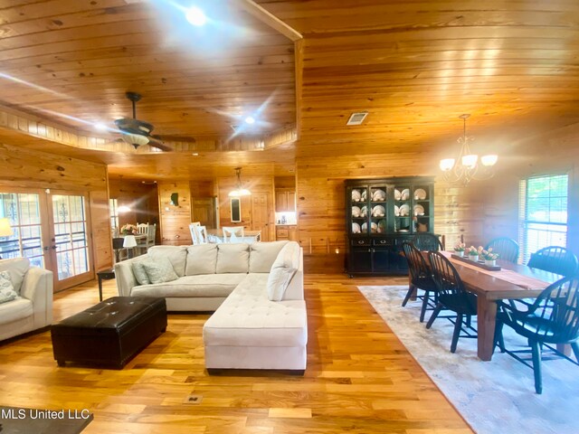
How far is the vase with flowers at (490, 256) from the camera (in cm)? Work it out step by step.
Endpoints: (489, 247), (489, 267)
True size ~ 23.3 cm
Size in pixels = 267 - 247 = 20 px
Focal length ~ 250 px
Depth = focal length * true size / size in pixels = 250 * 23.3 / 20 = 291.2 cm
